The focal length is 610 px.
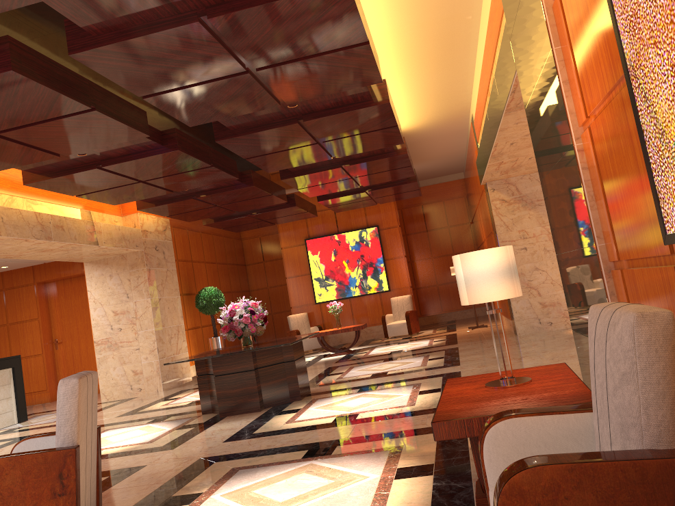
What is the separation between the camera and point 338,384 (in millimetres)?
8394

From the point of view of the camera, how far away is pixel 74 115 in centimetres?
573

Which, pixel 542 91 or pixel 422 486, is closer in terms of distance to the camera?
pixel 422 486

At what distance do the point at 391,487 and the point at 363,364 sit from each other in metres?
6.77

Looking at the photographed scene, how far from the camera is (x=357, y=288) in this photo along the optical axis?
51.6 feet

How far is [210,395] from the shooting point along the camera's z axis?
778cm

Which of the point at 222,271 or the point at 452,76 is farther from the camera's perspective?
the point at 222,271

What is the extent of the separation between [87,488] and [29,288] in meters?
11.3

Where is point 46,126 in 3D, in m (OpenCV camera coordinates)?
(-2.84, -1.23, 5.89)

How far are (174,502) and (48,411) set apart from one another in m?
8.90

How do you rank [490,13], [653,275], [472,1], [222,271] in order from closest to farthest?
[653,275], [490,13], [472,1], [222,271]

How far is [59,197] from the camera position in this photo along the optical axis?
33.0 feet

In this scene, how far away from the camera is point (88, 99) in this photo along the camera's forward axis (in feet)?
18.4

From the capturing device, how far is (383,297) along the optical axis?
617 inches

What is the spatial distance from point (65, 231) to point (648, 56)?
9110 millimetres

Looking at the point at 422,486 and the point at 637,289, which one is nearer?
the point at 637,289

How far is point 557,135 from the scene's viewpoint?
3871 mm

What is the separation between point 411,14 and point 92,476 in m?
5.57

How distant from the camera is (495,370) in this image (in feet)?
23.7

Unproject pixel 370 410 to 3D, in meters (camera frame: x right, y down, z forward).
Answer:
(0.33, 1.58, 6.13)

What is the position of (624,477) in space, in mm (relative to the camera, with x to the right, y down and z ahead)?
(774, 605, 1654)

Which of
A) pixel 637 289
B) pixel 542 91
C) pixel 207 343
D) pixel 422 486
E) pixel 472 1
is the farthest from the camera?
pixel 207 343

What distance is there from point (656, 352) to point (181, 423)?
656 cm
